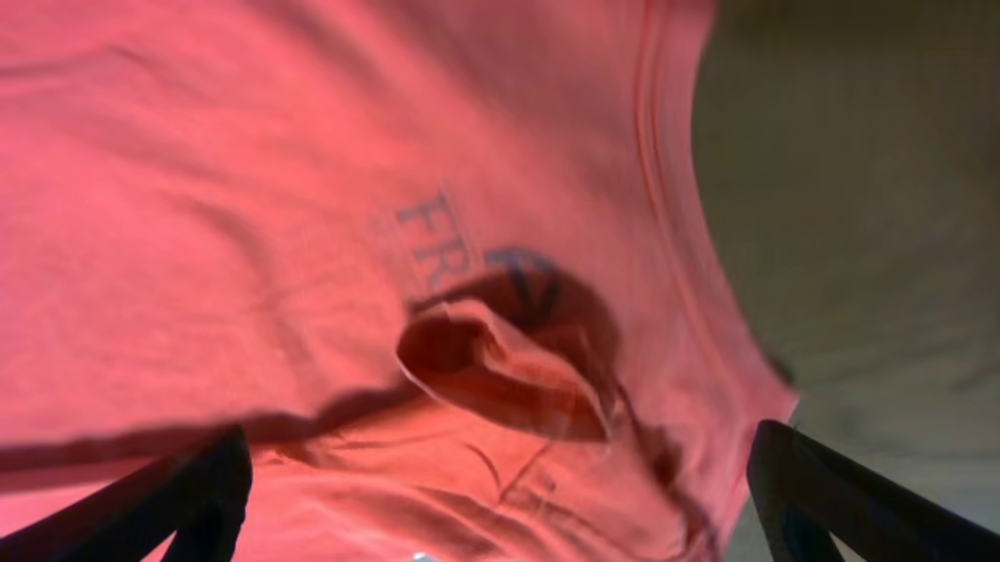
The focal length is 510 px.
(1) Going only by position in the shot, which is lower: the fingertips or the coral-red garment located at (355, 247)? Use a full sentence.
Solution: The fingertips are lower in the shot.
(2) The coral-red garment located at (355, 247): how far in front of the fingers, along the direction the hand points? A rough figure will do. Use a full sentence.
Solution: Along where the gripper points, the separation between its tips and the coral-red garment located at (355, 247) is 14 centimeters.
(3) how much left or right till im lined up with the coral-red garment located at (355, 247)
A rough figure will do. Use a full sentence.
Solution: To line the gripper up with the coral-red garment located at (355, 247), it needs to move 6 centimeters left.
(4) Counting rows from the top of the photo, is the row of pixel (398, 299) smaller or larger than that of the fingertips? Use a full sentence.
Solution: The row number is smaller for pixel (398, 299).
